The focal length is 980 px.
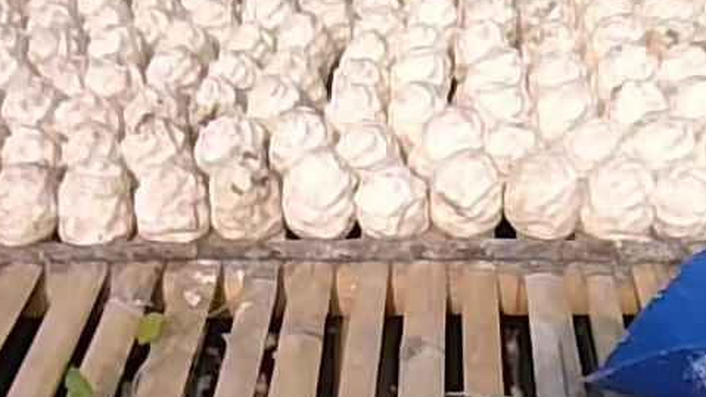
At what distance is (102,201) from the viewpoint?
3.630ft

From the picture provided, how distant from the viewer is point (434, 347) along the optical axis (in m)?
0.979

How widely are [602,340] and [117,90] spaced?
675 millimetres

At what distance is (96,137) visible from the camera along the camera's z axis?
117.9 centimetres

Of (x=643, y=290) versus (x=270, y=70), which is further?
(x=270, y=70)

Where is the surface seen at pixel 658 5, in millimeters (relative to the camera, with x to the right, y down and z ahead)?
(433, -274, 1404)

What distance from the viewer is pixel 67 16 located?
55.62 inches

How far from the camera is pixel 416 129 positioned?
1.203 meters

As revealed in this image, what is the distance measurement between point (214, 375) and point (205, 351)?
0.038 meters

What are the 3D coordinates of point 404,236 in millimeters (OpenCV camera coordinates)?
(57, 43, 1095)

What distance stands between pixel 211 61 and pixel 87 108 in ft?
0.597

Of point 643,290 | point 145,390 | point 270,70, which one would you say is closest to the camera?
point 145,390

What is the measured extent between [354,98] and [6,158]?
42.7 centimetres

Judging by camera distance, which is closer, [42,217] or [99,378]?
[99,378]

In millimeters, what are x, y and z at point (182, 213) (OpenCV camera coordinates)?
(-192, 16, 1094)

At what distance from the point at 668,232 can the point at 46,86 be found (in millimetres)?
790

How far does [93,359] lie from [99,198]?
206mm

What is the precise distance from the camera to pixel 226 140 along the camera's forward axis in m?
1.147

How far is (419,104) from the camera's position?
1.209m

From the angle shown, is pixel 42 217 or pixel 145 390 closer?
pixel 145 390

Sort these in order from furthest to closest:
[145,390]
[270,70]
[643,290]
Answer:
1. [270,70]
2. [643,290]
3. [145,390]

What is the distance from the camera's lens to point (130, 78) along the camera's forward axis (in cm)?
127.1

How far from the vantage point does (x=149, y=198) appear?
110.2cm
